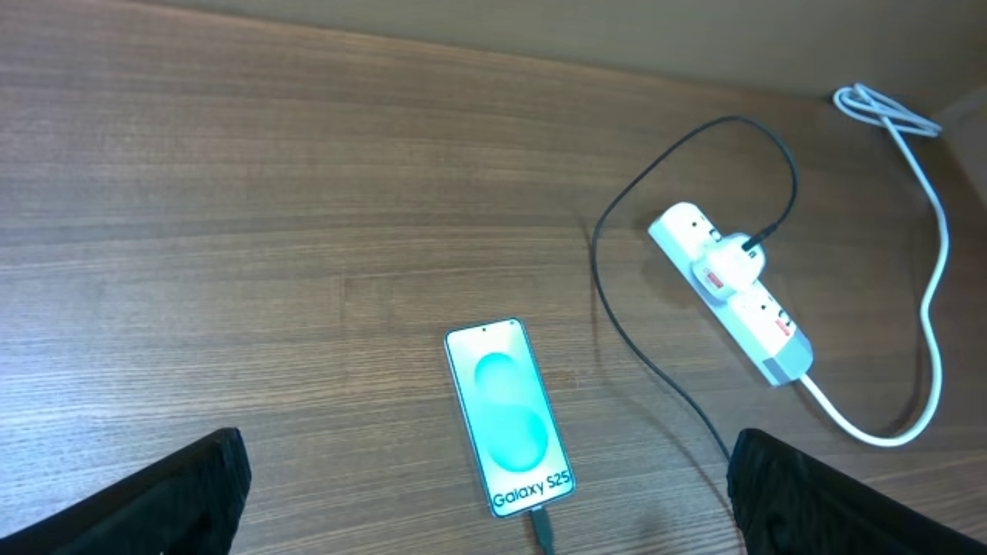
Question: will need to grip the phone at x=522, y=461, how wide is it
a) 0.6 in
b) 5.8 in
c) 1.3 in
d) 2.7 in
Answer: d) 2.7 in

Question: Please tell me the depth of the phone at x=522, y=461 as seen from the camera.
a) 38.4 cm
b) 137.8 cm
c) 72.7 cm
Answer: a) 38.4 cm

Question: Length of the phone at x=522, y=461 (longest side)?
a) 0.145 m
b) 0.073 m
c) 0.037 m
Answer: a) 0.145 m

